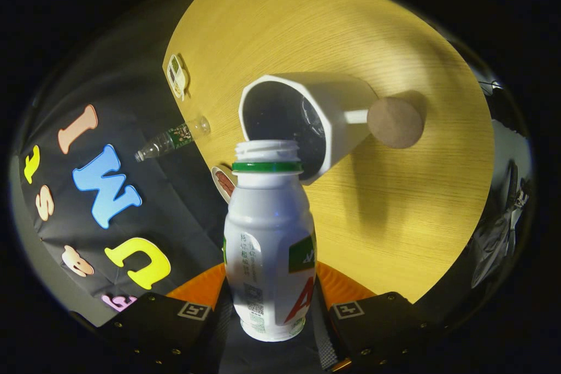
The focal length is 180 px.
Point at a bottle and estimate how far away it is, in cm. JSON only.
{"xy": [270, 244], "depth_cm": 8.1}
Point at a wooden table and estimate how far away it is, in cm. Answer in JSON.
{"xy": [412, 217], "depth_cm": 21.8}
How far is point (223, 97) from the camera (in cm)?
33.7
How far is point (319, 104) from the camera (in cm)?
9.0
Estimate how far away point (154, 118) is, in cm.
61.2
